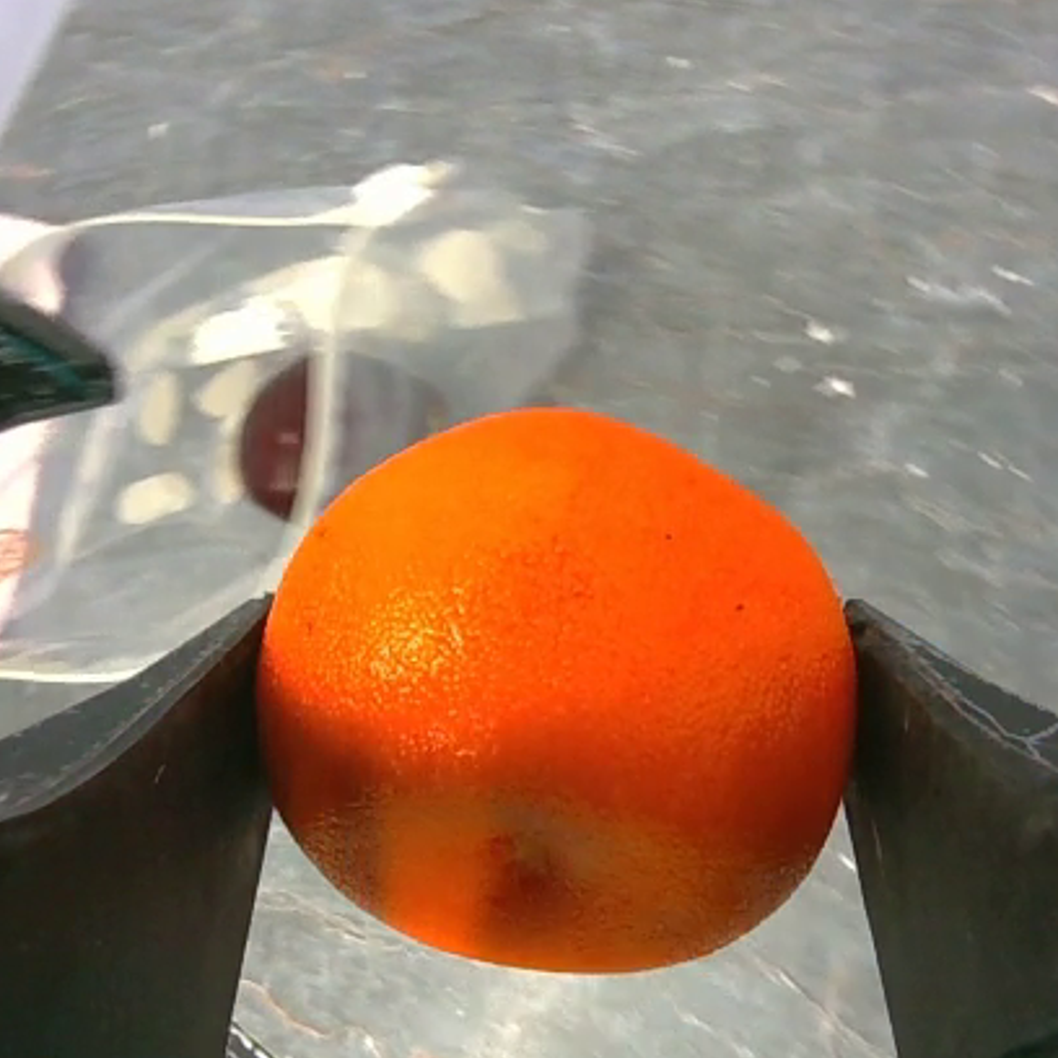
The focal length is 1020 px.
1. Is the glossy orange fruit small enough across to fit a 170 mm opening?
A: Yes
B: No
A: Yes
